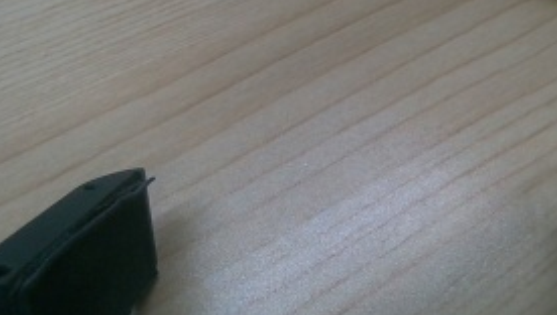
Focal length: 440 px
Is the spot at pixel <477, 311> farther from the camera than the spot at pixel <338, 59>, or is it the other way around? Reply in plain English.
Comparing how far the spot at pixel <477, 311> and the spot at pixel <338, 59> are from the camera, the farther is the spot at pixel <338, 59>.
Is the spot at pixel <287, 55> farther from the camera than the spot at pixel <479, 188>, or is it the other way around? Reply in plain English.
Comparing how far the spot at pixel <287, 55> and the spot at pixel <479, 188> are from the camera, the farther is the spot at pixel <287, 55>.
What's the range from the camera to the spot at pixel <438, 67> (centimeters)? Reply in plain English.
Along the camera's viewing axis, the spot at pixel <438, 67> is 11.8cm out.
